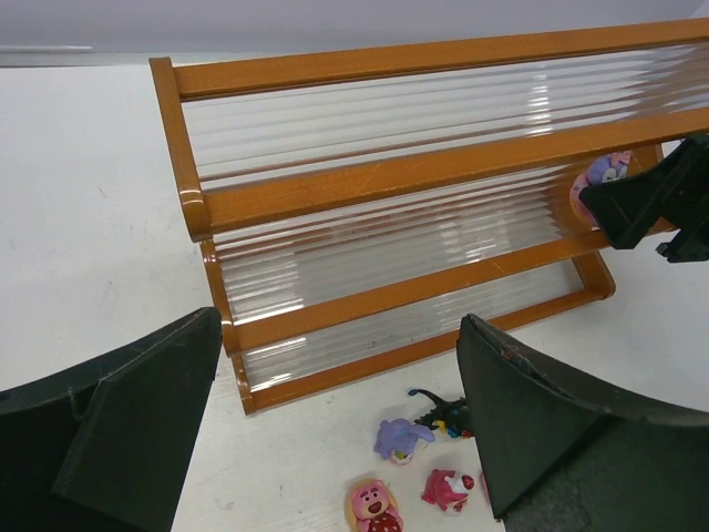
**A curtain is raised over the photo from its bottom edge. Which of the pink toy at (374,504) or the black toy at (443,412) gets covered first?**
The pink toy.

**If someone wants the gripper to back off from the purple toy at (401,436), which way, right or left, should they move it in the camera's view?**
Left.

